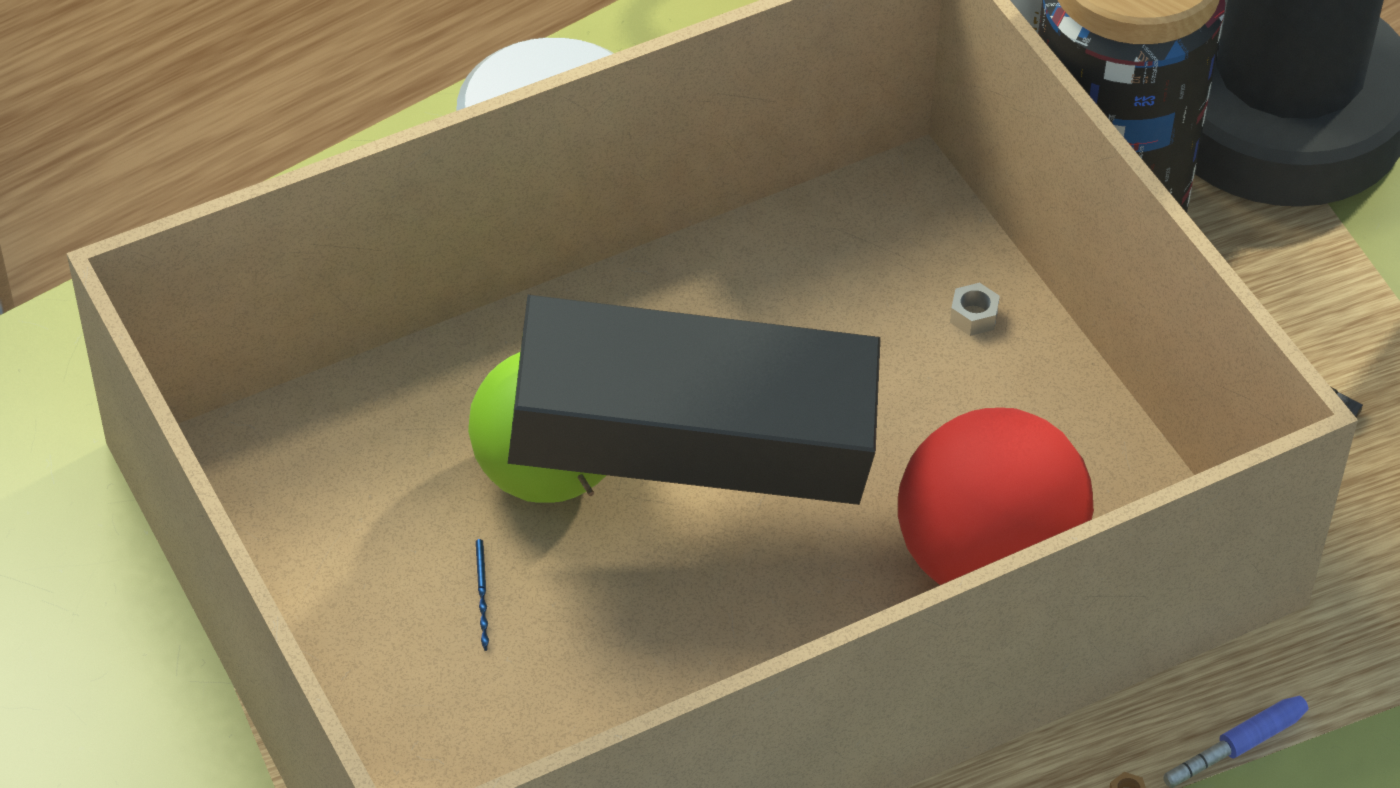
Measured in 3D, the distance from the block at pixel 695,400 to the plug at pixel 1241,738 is 0.25 m.
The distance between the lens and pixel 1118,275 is 1.37 m.
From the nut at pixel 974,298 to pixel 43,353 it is 0.40 m.
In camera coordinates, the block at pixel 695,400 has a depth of 1.27 m.
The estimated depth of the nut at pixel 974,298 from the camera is 1.43 m.
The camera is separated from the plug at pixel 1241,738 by 1.28 m.
